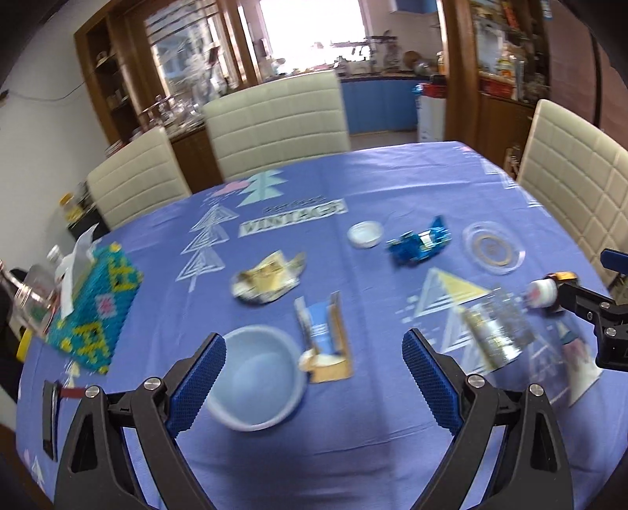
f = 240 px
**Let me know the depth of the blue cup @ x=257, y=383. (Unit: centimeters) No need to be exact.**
20 cm

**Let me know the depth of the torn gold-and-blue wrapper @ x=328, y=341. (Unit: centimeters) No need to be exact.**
22 cm

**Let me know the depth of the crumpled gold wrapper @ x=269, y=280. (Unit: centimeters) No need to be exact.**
27 cm

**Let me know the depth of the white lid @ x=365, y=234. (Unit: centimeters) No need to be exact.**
30 cm

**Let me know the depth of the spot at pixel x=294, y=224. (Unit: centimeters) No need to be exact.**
36 cm

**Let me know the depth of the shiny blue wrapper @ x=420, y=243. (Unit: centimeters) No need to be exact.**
25 cm

